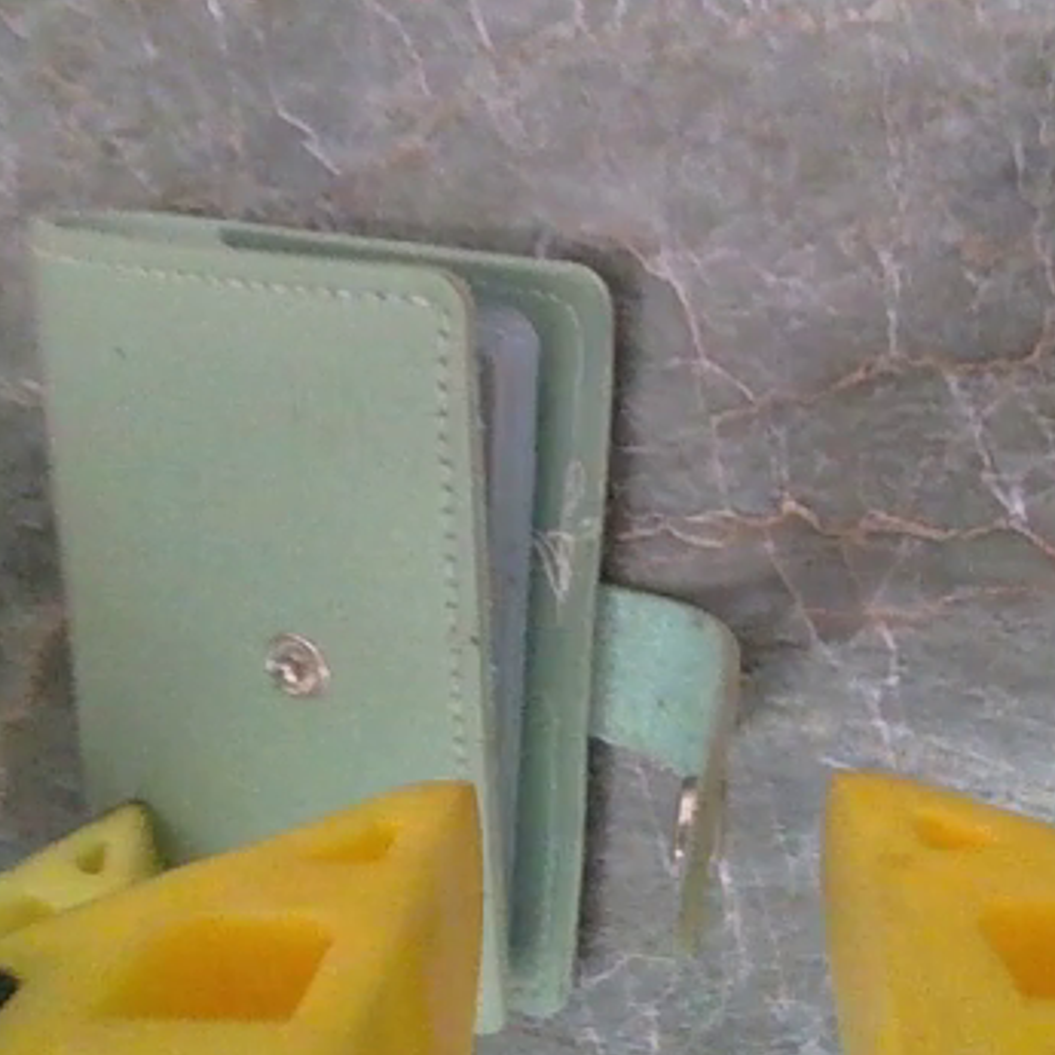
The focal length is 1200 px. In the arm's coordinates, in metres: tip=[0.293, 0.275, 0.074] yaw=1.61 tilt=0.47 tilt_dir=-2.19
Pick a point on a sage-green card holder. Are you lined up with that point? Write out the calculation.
Sage-green card holder: at (264, 542)
Spot straight below the gripper: (818, 592)
Error right in the picture ≈ -0.066 m
Error up in the picture ≈ 0.006 m
Picture right, in the arm's axes = (cos(yaw), sin(yaw)) = (cos(1.61), sin(1.61)) = (-0.039, 0.999)
Picture up, in the arm's axes = (-sin(yaw), cos(yaw)) = (-0.999, -0.039)
Move = error right · picture right + error up · picture up = -0.066 · (-0.039, 0.999) + 0.006 · (-0.999, -0.039) = (-0.003, -0.066) m
Goal = tip + move = (0.293, 0.275) + (-0.003, -0.066) = (0.290, 0.209) m
Length of the move = √((-0.003)² + (-0.066)²) = 0.066 m
Lined up (within 0.02 m)? 0.066 ≥ 0.02, so no
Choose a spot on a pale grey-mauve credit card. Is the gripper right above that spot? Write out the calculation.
Pale grey-mauve credit card: at (512, 512)
Spot straight below the gripper: (818, 592)
Error right in the picture ≈ -0.039 m
Error up in the picture ≈ 0.009 m
Picture right, in the arm's axes = (cos(yaw), sin(yaw)) = (cos(1.61), sin(1.61)) = (-0.039, 0.999)
Picture up, in the arm's axes = (-sin(yaw), cos(yaw)) = (-0.999, -0.039)
Move = error right · picture right + error up · picture up = -0.039 · (-0.039, 0.999) + 0.009 · (-0.999, -0.039) = (-0.007, -0.039) m
Goal = tip + move = (0.293, 0.275) + (-0.007, -0.039) = (0.286, 0.236) m
Length of the move = √((-0.007)² + (-0.039)²) = 0.040 m
Lined up (within 0.02 m)? 0.040 ≥ 0.02, so no
